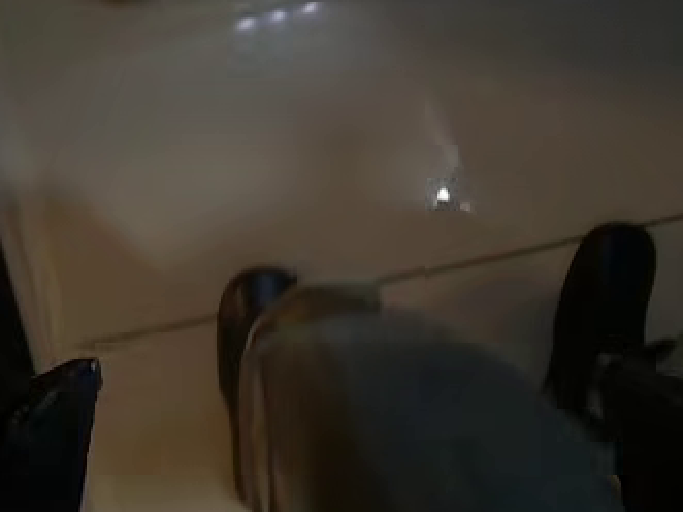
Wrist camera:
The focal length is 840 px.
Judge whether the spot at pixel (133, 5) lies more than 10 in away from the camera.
yep

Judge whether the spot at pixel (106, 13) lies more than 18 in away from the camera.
yep

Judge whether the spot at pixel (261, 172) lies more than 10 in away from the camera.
yep

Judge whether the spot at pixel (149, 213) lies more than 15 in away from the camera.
yep

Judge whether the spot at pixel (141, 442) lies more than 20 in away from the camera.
yep

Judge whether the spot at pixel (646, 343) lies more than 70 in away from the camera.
nope

